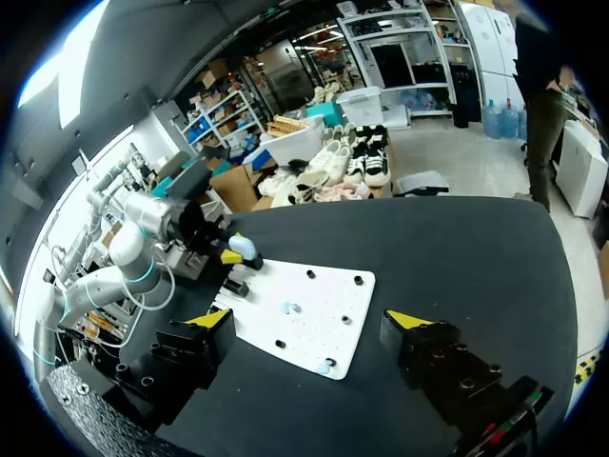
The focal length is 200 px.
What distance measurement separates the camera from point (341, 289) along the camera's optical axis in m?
0.284

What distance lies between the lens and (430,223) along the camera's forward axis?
0.299 meters

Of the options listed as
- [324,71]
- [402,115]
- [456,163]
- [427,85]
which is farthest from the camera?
[324,71]

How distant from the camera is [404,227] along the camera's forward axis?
1.044 feet

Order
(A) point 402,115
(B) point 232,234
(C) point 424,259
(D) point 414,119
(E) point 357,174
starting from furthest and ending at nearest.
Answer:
(D) point 414,119, (A) point 402,115, (E) point 357,174, (B) point 232,234, (C) point 424,259

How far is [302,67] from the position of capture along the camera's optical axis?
279.4 cm

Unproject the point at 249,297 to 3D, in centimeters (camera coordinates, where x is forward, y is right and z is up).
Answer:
(34.6, -10.8, -10.7)

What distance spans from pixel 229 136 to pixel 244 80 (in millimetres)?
1261

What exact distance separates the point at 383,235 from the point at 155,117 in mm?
5747

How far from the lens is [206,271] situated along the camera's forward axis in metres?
0.473

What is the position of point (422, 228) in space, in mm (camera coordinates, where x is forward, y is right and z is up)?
(300, 190, 17)

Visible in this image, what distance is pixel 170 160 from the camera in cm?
310.7

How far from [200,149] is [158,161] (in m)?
1.140

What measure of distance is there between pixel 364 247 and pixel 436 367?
0.940 ft

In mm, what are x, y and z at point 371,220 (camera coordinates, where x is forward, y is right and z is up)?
(360, 117, 35)

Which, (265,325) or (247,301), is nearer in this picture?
(265,325)

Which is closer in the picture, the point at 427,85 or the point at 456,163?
the point at 456,163

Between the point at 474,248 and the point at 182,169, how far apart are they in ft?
13.266

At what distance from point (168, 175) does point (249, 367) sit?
3938mm

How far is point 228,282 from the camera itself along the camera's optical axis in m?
0.357

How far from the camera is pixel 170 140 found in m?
3.711

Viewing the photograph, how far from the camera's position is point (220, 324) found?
0.277 feet

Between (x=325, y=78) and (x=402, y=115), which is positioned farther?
(x=325, y=78)
